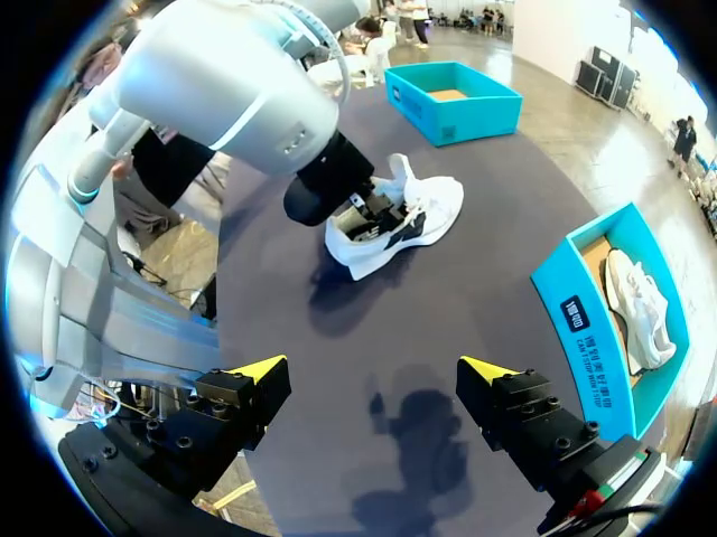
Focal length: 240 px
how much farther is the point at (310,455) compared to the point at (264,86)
Just about 20.4 cm.

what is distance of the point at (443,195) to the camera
Depth: 39.8 cm.

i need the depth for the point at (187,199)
Around 77.1 cm.

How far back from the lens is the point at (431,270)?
Roughly 41.7 cm.

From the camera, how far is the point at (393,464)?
That's 28.9 cm.

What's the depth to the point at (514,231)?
Looks like 42.0 cm.

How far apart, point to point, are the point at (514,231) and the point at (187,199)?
It comes to 120.3 cm.

